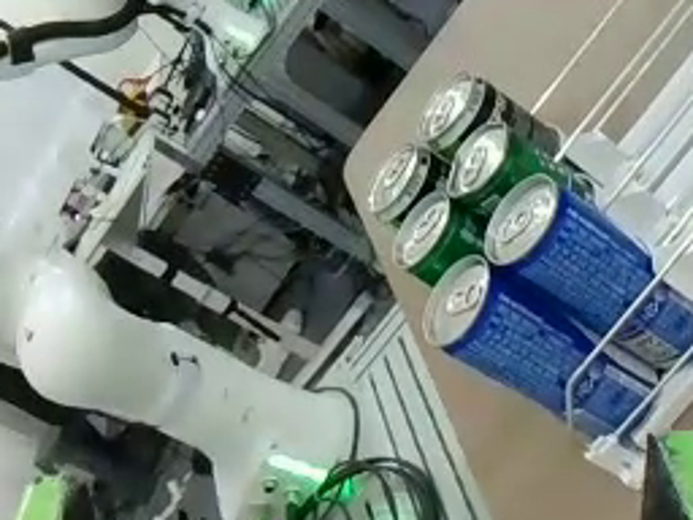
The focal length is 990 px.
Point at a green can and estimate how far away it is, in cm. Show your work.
Pixel: (439, 234)
Endpoints: (408, 269), (467, 210)
Size in pixels = sqrt((467 - 408)^2 + (269 - 210)^2) = 83 px
True size ≈ 4.8 cm
Distance = focal length * true size / size in pixels = 990 * 4.8 / 83 = 57.3 cm
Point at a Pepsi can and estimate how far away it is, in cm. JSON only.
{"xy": [485, 320], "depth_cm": 47.9}
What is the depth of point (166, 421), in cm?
101.2
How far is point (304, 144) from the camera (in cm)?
301.4
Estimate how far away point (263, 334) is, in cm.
314.8
